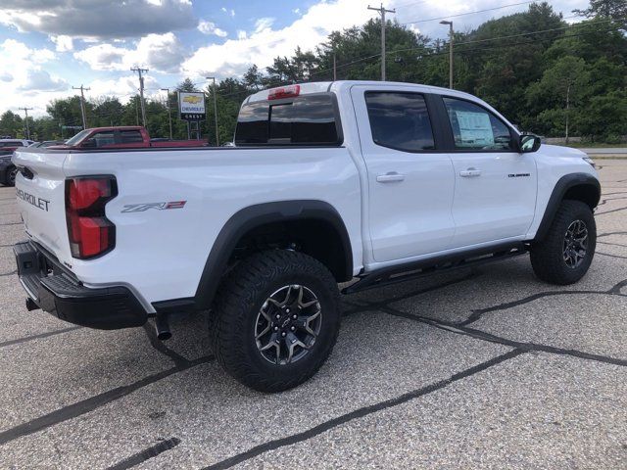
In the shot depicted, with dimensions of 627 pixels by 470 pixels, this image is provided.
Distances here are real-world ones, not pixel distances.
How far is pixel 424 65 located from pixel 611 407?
76.1 metres

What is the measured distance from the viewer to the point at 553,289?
5238 millimetres

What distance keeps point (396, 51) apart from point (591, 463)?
7687 cm

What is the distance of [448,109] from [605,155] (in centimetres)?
2926

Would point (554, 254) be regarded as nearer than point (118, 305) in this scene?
No

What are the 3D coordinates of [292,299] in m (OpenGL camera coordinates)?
(-0.13, -0.40, -3.26)

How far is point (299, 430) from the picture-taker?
283 centimetres

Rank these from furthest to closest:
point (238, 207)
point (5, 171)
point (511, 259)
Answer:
point (5, 171) > point (511, 259) > point (238, 207)

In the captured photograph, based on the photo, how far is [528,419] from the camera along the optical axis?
9.32 feet

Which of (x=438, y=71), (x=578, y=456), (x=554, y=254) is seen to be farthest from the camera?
(x=438, y=71)

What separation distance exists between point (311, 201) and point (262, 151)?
44cm

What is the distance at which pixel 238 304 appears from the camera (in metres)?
2.98

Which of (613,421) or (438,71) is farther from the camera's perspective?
(438,71)

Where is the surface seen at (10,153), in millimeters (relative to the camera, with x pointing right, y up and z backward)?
(-13625, 3676, -23469)

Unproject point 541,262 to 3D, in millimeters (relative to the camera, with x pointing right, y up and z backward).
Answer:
(2267, -278, -5199)

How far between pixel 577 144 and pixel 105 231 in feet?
158

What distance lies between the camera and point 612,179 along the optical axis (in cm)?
1585

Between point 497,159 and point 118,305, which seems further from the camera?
point 497,159

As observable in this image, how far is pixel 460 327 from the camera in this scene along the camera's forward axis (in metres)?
4.27

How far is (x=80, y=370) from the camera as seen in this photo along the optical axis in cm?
362

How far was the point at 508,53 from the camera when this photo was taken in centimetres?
5831

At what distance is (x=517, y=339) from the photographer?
396 cm

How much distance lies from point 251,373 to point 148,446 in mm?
664
